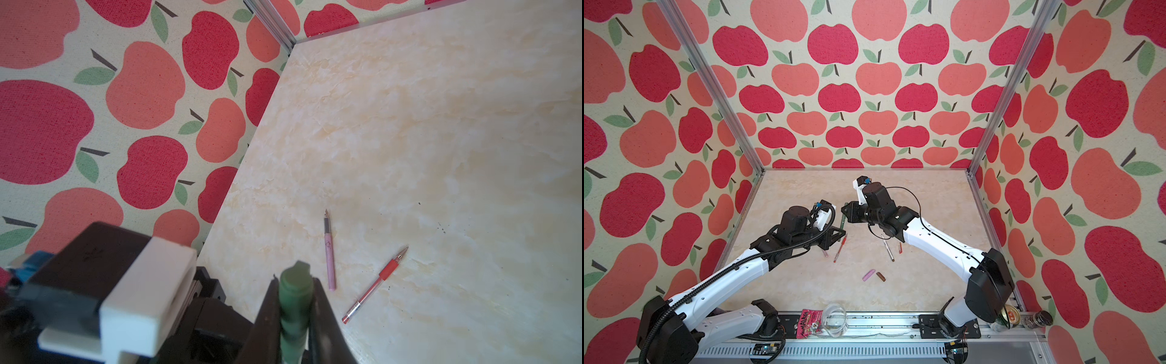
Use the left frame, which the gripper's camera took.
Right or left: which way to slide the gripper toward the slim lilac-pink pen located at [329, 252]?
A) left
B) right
B) right
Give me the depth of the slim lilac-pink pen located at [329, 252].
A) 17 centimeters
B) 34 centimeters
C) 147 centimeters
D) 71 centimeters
B) 34 centimeters
